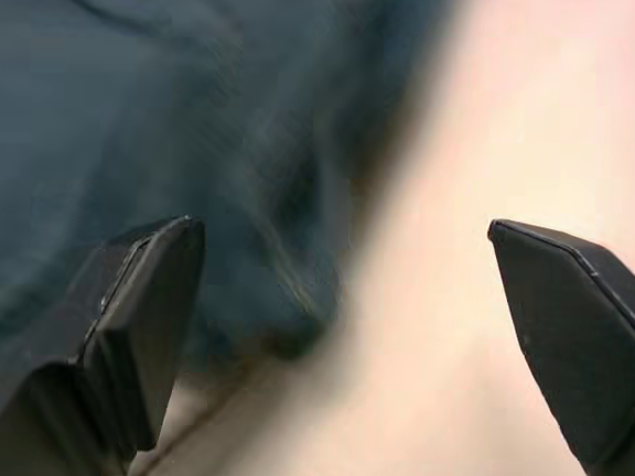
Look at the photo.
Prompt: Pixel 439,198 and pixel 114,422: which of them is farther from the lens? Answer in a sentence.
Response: It would be pixel 439,198.

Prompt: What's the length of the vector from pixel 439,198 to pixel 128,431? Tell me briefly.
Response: roughly 0.145 meters

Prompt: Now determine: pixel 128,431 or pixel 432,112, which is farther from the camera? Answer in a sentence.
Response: It's pixel 432,112.

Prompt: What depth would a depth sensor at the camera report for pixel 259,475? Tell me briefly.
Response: Approximately 0.136 meters.

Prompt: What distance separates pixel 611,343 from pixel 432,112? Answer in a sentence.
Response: That's roughly 0.151 meters.

